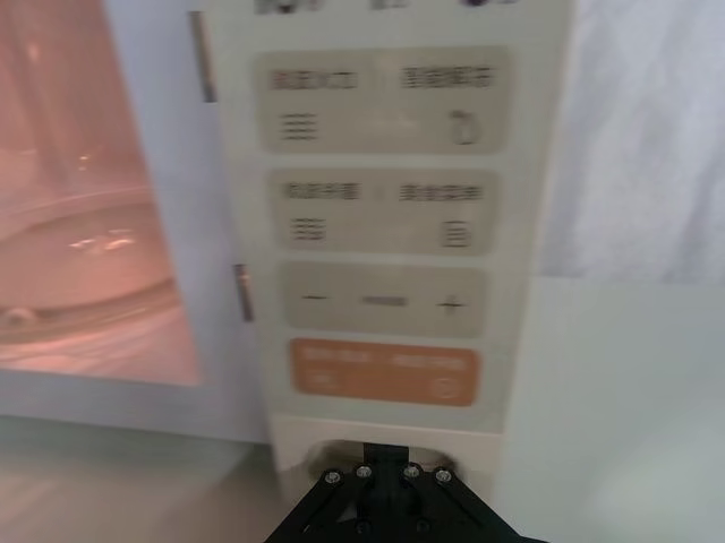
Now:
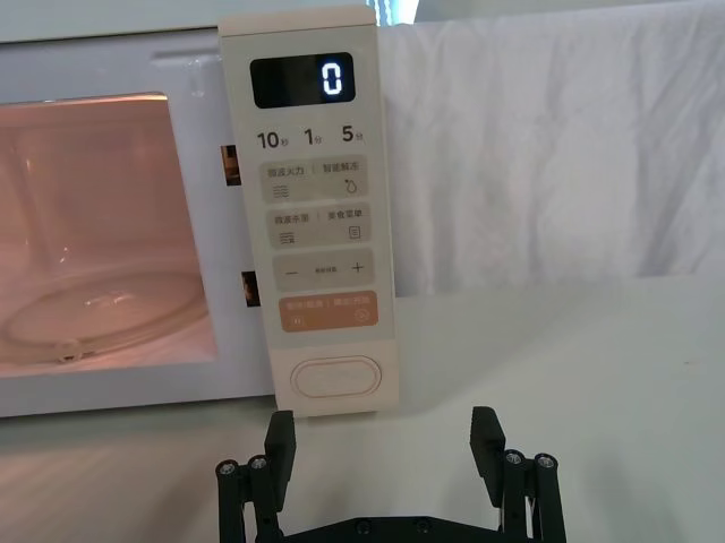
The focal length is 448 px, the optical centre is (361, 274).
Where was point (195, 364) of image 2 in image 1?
[169, 388]
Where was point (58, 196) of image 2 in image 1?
[66, 94]
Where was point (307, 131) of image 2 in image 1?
out of view
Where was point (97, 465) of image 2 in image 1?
[17, 521]
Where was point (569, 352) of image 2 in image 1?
out of view
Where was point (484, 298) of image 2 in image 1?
[617, 296]
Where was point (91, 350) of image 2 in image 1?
[43, 330]
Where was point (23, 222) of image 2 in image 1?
[24, 125]
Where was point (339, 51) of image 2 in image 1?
out of view
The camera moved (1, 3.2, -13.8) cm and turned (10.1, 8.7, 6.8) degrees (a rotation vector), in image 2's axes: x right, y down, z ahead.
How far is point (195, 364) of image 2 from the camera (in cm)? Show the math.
Match in image 1: (169, 388)
Lens distortion: small
With the camera's turn undone = (169, 388) rotated by (-10.1, -8.7, -6.8) degrees = (87, 522)
Parallax in y = 522 - 364 = 158 px
Pixels from centre = 522 - 274 = 248 px
Depth = (focal length * move down - pixels from centre * move ahead) / parallax = (448 * 3.2 - 248 * (-13.8)) / 158 = (1433.6 - (-3422.4)) / 158 = 4856 / 158 = 30.7 cm
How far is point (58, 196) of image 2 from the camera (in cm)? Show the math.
Match in image 1: (66, 94)
Lens distortion: small
With the camera's turn undone = (66, 94) rotated by (-10.1, -8.7, -6.8) degrees = (-41, 206)
Parallax in x = -41 - 58 = -99 px
Pixels from centre = -41 - 361 = -402 px
Depth = (focal length * move right - pixels from centre * move ahead) / parallax = (448 * 1 - (-402) * (-13.8)) / (-99) = (448 - 5547.6) / (-99) = -5099.6 / (-99) = 51.5 cm
